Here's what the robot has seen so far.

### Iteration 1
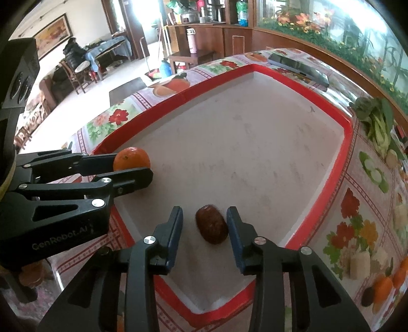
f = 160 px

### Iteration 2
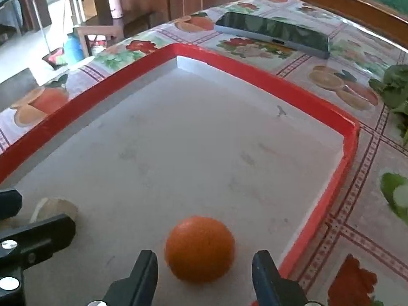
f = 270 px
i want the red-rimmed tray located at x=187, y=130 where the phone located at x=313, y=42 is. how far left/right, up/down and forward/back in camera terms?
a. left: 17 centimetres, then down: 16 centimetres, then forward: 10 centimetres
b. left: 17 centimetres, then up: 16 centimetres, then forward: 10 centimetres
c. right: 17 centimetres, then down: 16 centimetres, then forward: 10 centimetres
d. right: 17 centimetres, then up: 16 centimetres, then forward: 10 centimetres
d. right: 17 centimetres, then up: 16 centimetres, then forward: 10 centimetres
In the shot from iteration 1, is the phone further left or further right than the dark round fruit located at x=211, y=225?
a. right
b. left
a. right
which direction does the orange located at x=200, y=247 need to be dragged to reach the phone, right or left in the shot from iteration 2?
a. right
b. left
a. right
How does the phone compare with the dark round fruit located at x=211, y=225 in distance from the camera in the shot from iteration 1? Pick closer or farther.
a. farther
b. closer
a. farther
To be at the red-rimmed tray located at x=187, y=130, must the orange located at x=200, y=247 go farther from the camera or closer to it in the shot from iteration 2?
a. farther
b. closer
a. farther
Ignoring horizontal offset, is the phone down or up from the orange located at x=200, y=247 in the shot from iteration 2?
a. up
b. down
a. up
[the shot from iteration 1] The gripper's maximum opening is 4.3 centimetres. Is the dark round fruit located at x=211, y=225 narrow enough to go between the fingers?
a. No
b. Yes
b. Yes
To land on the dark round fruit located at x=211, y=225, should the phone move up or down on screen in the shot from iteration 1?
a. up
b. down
b. down
